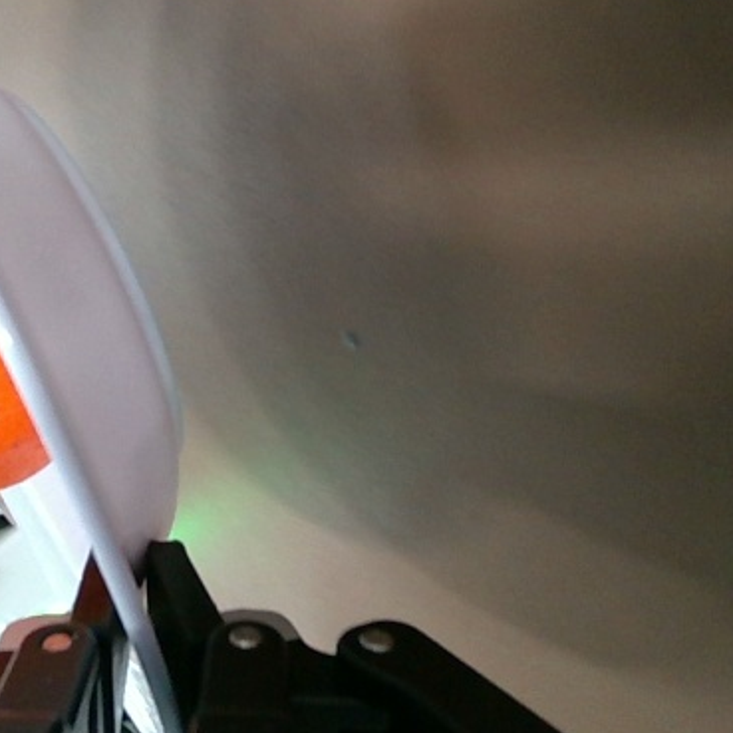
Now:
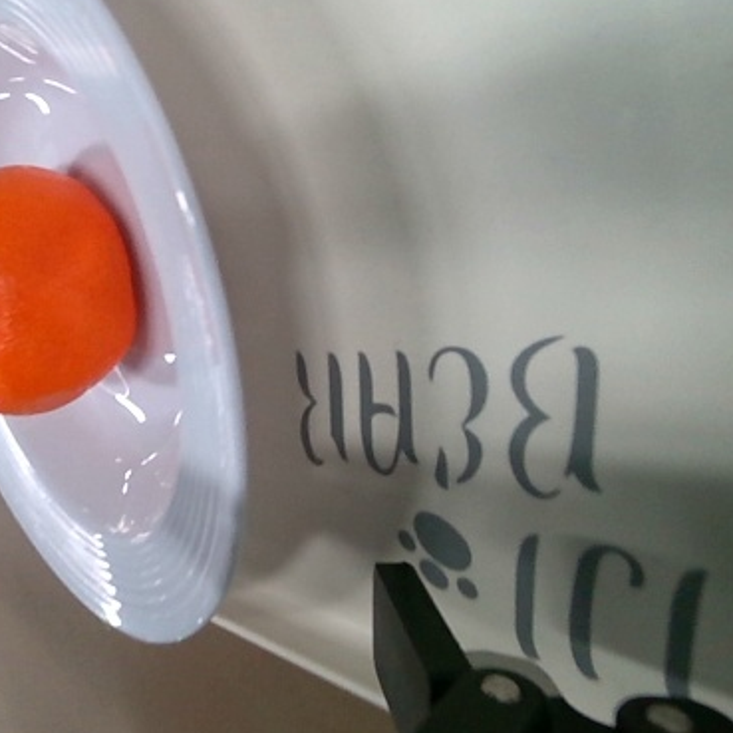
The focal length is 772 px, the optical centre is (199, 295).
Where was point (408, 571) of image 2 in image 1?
on the gripper
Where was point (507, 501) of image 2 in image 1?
out of view
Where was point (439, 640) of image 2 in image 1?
on the gripper
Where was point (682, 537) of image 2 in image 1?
out of view
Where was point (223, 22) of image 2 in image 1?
out of view
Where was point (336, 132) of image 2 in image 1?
out of view
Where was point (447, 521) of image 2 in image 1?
out of view
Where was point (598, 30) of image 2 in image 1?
out of view
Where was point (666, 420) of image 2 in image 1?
out of view
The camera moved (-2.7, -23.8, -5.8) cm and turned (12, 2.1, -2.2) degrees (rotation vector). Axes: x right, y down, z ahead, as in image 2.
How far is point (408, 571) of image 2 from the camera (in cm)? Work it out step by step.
In image 1: it moves with the camera, so can't triangulate
Depth by eye ~ 14.0 cm
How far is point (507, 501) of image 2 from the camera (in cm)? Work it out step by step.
In image 1: out of view, so can't triangulate
Depth by eye ~ 15.2 cm
